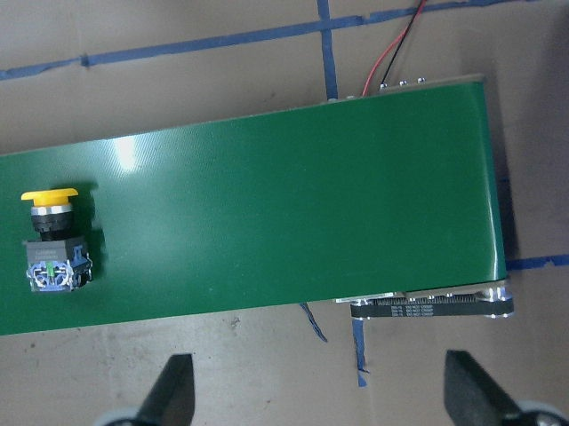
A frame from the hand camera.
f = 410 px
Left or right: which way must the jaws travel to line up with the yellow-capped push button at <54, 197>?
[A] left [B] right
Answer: [A]
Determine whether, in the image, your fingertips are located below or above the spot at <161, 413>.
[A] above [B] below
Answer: [A]
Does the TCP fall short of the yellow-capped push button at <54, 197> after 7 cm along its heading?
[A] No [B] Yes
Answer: [B]
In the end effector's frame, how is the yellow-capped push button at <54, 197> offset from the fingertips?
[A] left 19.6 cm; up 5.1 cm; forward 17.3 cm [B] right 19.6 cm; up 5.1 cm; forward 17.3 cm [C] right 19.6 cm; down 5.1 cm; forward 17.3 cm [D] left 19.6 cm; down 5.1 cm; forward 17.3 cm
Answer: [A]
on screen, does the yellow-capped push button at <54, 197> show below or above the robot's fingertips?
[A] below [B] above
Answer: [B]
